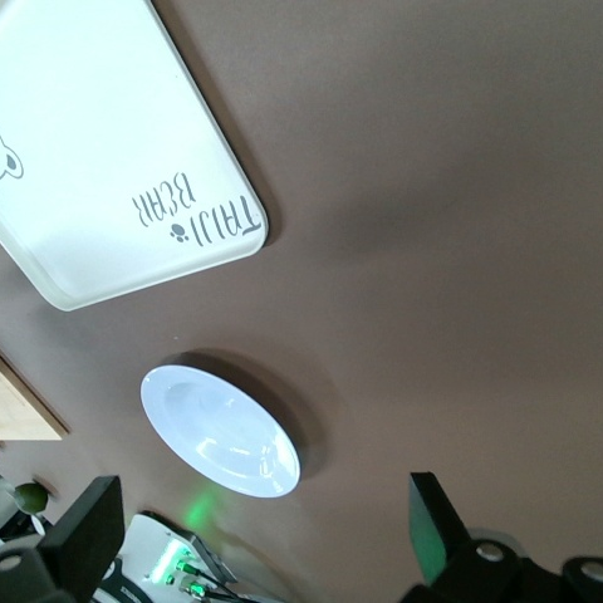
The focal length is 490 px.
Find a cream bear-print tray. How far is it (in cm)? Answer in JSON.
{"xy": [65, 118], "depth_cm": 43.3}
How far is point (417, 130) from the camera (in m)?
0.307
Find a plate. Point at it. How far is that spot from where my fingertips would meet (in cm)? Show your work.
Where the fingertips would meet: pixel (267, 480), depth ≈ 16.4 cm
Plate: pixel (211, 423), depth ≈ 62.2 cm
Forward = object depth - fingertip depth = 62.2 - 16.4 = 45.8 cm
Right of the fingertips ≈ -10.2 cm
Down from the fingertips ≈ 9.5 cm
Straight-line distance = sqrt(forward^2 + right^2 + down^2) = sqrt(45.8^2 + (-10.2)^2 + 9.5^2) = 47.9 cm
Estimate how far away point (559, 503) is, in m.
0.442
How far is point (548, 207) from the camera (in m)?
0.299
